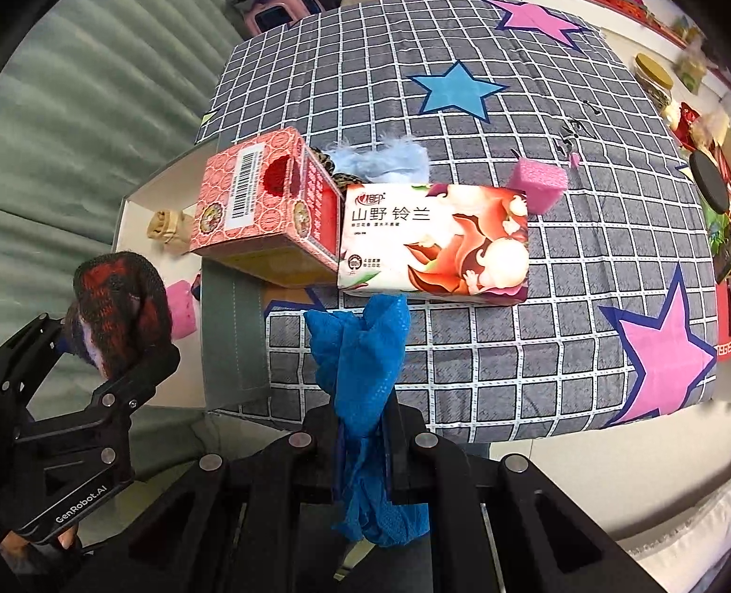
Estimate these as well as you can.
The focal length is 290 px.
Could you check if the tablecloth at (x=502, y=104) is closer to the camera than 60 cm? Return JSON. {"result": true}
Which is nearer to us in this shot, the white tissue pack at (x=436, y=241) or the pale blue fluffy cloth at (x=385, y=160)? Return JSON. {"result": "white tissue pack"}
please estimate depth for the surface at (x=401, y=535)
Answer in centimetres. Roughly is fine. Return JSON. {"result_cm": 8}
